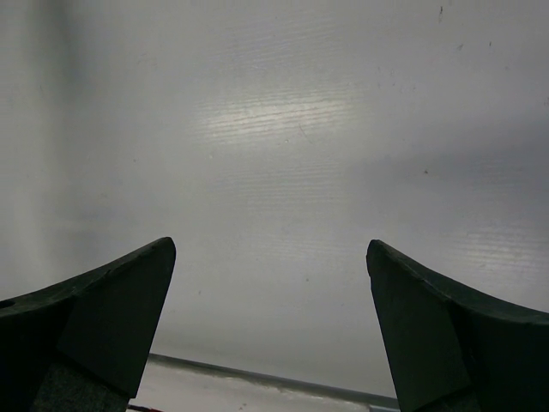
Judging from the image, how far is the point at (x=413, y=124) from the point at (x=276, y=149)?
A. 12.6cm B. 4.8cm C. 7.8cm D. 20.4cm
A
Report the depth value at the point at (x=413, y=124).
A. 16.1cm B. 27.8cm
B
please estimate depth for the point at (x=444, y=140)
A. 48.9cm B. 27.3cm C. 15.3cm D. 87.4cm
B
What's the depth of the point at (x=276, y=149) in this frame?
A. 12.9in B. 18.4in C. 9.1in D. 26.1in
A
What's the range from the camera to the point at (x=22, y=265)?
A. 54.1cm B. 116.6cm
A
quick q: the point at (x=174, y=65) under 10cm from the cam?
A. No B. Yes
A
